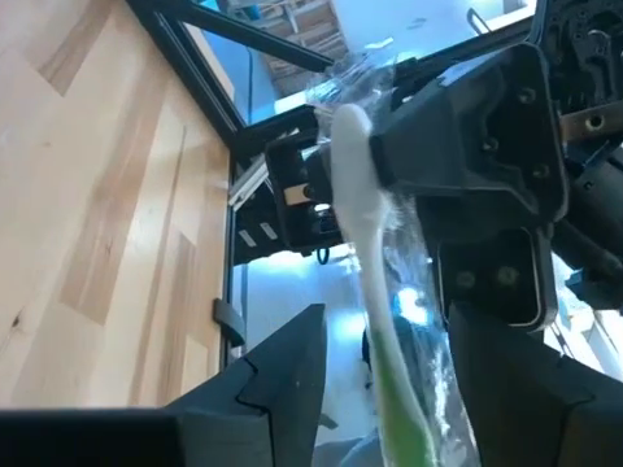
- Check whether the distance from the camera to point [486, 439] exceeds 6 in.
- no
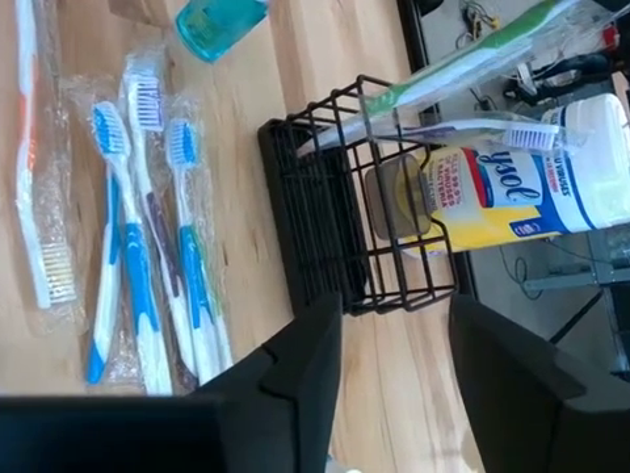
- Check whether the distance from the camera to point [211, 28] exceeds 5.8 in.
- yes
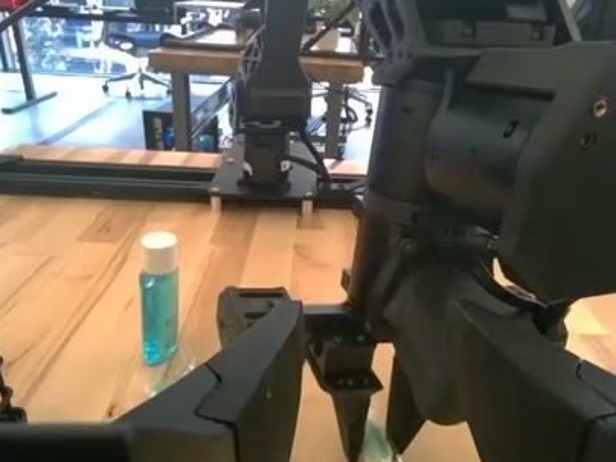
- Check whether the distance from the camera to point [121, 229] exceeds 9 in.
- yes
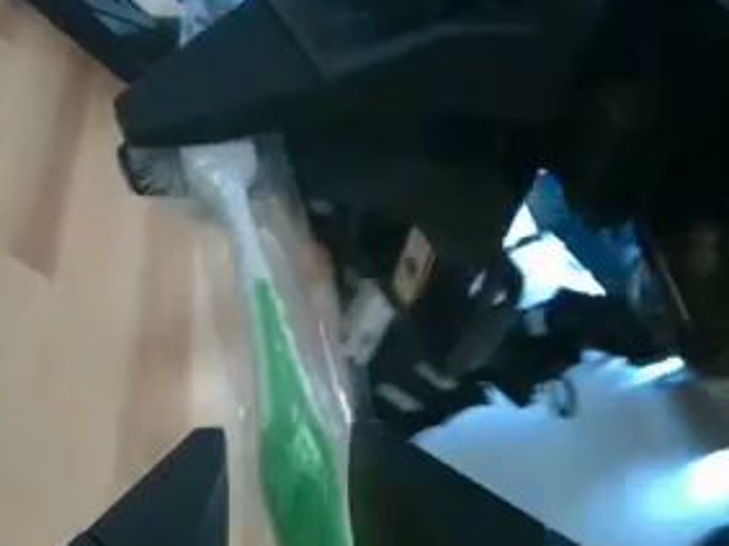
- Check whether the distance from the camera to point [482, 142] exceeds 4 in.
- yes
